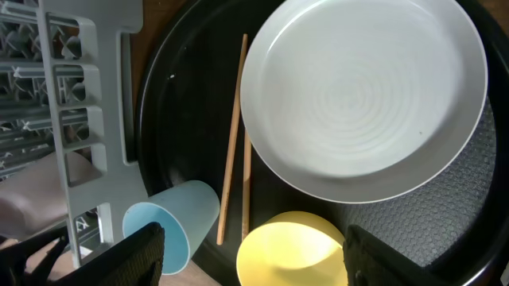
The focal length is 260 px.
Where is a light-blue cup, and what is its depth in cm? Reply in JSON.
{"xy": [183, 207], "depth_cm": 24.3}
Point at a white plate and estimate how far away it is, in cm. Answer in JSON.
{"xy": [364, 78], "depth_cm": 22.0}
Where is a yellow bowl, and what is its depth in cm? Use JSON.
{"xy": [290, 251], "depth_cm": 28.6}
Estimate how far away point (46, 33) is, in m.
0.205
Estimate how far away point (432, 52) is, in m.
0.199
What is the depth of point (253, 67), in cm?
24.0
